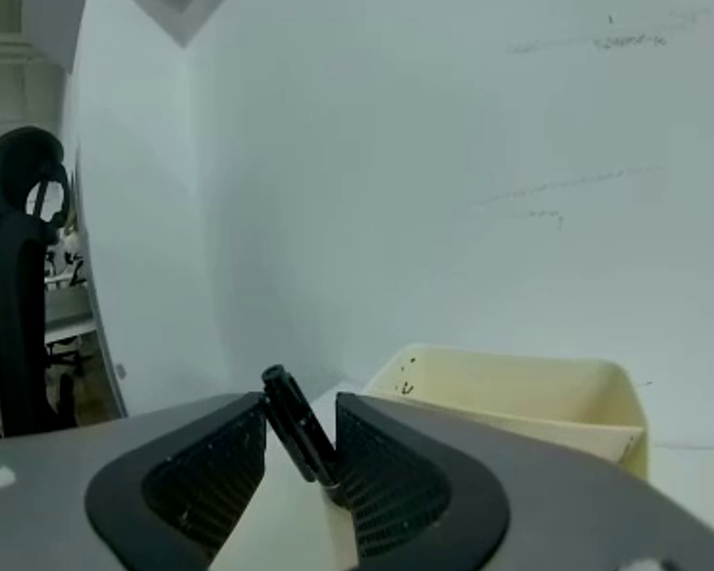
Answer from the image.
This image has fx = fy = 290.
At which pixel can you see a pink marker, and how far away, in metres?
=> Not in view.
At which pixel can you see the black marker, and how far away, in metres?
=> (300,427), 0.104 m
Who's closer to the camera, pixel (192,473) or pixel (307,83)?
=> pixel (192,473)
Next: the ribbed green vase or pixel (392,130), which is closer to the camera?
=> Not found.
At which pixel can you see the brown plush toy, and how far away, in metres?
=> No brown plush toy visible.
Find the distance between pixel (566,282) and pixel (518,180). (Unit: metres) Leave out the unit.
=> 0.081
